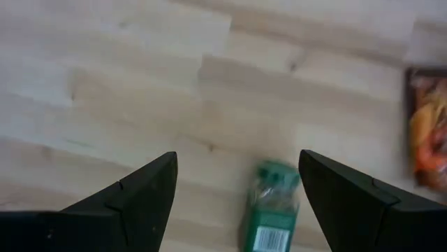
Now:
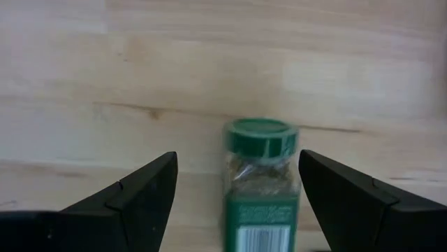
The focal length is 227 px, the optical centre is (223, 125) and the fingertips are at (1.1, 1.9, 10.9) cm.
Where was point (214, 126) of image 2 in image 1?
[248, 163]
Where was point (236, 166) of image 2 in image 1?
[261, 188]
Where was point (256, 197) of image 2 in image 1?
[271, 209]
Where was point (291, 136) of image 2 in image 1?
[296, 176]
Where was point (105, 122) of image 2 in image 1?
[179, 147]
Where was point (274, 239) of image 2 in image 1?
[278, 239]
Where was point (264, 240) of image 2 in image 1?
[271, 239]
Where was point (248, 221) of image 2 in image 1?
[264, 223]
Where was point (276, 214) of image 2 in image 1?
[282, 221]
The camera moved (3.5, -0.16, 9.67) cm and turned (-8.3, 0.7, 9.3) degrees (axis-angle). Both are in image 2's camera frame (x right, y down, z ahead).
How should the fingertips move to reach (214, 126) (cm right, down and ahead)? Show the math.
In image 1: (248, 163)
Lens distortion: small
Without the rotation = (248, 163) rotated by (8.3, -0.7, -9.3) degrees = (248, 126)
Parallax in x = 248 - 214 = 34 px
Pixels from centre = 248 - 223 = 25 px
Depth = (focal length · move right - pixels from centre · move ahead) / parallax = (227 · 3.5 - 25 · 9.67) / 34 = (794.5 - 241.75) / 34 = 552.75 / 34 = 16.3 cm
Right of the camera = (x - centre x) · depth / focal length = (214 - 223) · 16.3 / 227 = -0.6 cm
Down from the camera = (y - centre y) · depth / focal length = (126 - 125) · 16.3 / 227 = 0.1 cm
From the fingertips = (right, down, depth) - fingertips = (-0.6, 0.1, 16.3) - (1.1, 1.9, 10.9) = (-1.7, -1.8, 5.4) cm
Would closing now pinch that exact spot? no
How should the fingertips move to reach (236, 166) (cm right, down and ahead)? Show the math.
In image 1: (261, 188)
Lens distortion: small
Without the rotation = (261, 188) rotated by (8.3, -0.7, -9.3) degrees = (264, 147)
Parallax in x = 264 - 236 = 28 px
Pixels from centre = 264 - 223 = 41 px
Depth = (focal length · move right - pixels from centre · move ahead) / parallax = (227 · 3.5 - 41 · 9.67) / 28 = (794.5 - 396.47) / 28 = 398.03 / 28 = 14.2 cm
Right of the camera = (x - centre x) · depth / focal length = (236 - 223) · 14.2 / 227 = 0.8 cm
Down from the camera = (y - centre y) · depth / focal length = (166 - 125) · 14.2 / 227 = 2.6 cm
From the fingertips = (right, down, depth) - fingertips = (0.8, 2.6, 14.2) - (1.1, 1.9, 10.9) = (-0.3, 0.7, 3.3) cm
Would closing now pinch that exact spot? no
